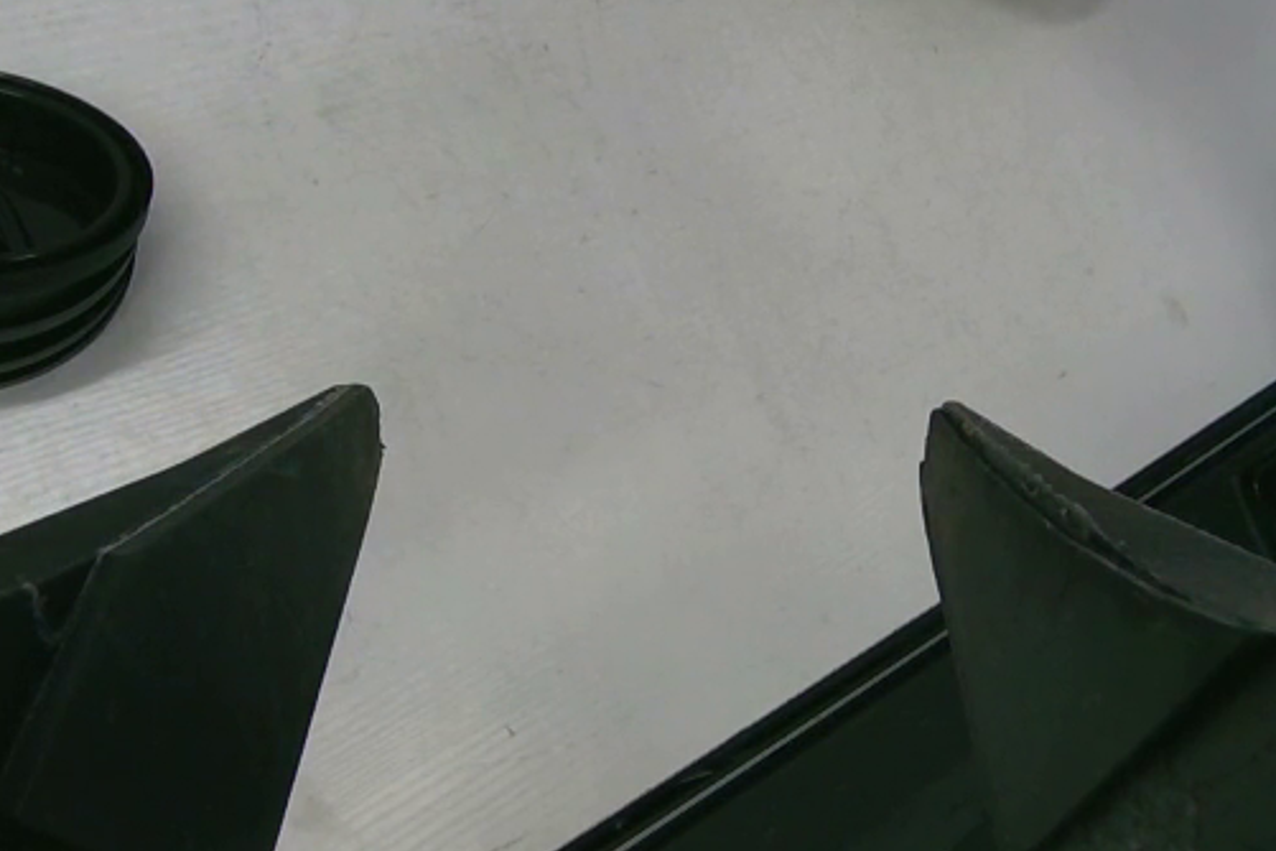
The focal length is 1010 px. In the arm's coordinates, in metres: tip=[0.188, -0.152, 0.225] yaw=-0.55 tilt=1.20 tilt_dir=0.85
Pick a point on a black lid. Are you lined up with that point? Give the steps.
Black lid: at (8, 189)
Spot straight below the gripper: (420, 509)
Error right in the picture ≈ -0.130 m
Error up in the picture ≈ 0.084 m
Picture right, in the arm's axes = (cos(yaw), sin(yaw)) = (cos(-0.55), sin(-0.55)) = (0.853, -0.523)
Picture up, in the arm's axes = (-sin(yaw), cos(yaw)) = (0.523, 0.853)
Move = error right * picture right + error up * picture up = -0.130 * (0.853, -0.523) + 0.084 * (0.523, 0.853) = (-0.067, 0.140) m
Target = tip + move = (0.188, -0.152) + (-0.067, 0.140) = (0.121, -0.012) m
Length of the move = sqrt((-0.067)^2 + 0.140^2) = 0.155 m
Lined up (within 0.02 m)? 0.155 >= 0.02, so no
